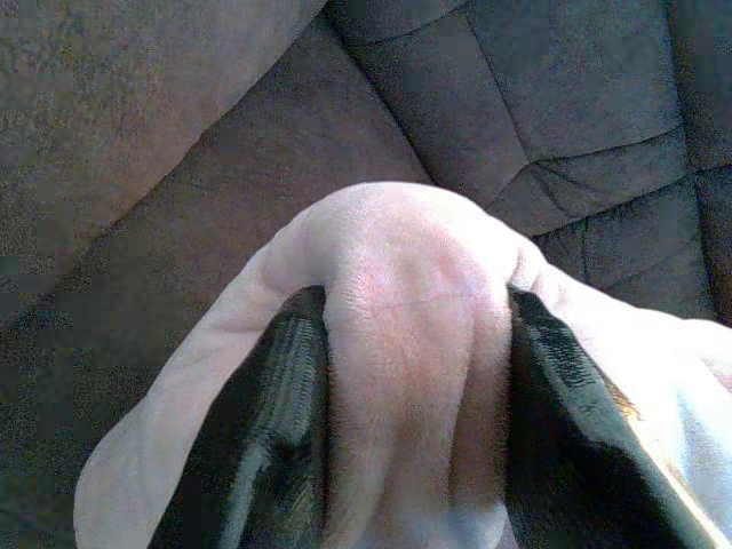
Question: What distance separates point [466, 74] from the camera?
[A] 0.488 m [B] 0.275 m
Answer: [A]

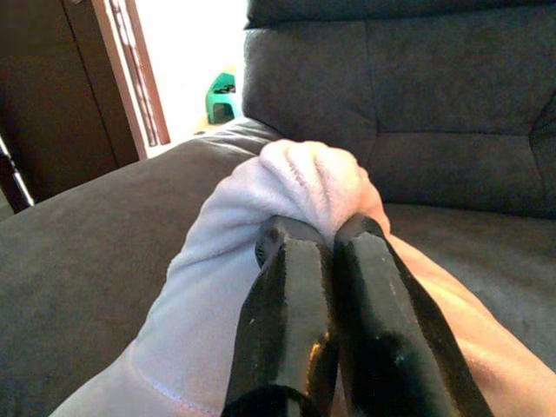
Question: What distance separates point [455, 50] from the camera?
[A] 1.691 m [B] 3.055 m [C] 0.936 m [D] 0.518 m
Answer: [D]

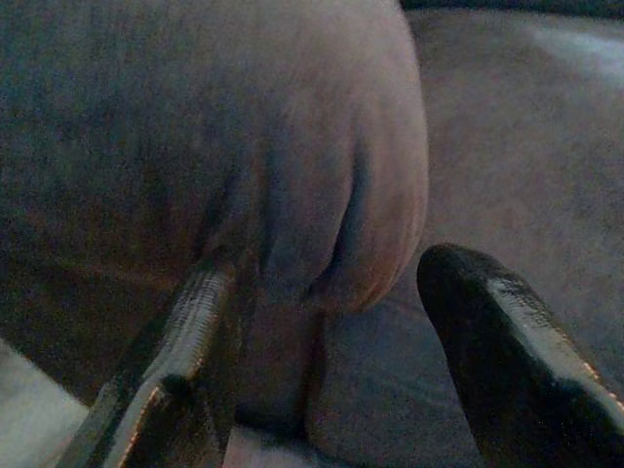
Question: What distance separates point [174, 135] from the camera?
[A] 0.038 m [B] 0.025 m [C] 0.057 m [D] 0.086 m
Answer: [D]

